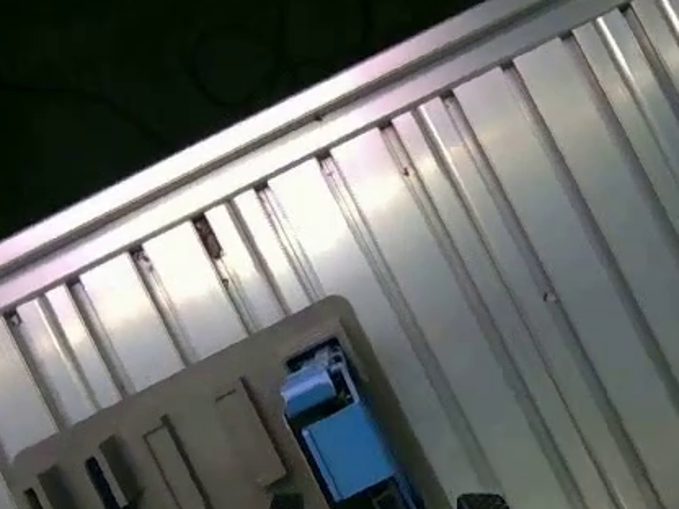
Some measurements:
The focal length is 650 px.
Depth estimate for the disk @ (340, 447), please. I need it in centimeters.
20.5 centimeters
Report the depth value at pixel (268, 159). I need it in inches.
14.6 inches
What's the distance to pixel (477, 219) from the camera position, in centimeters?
37.3 centimeters
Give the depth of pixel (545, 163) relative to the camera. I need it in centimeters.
37.5 centimeters
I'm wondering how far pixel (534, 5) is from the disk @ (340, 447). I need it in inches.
11.5 inches
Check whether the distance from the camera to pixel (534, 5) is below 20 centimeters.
no
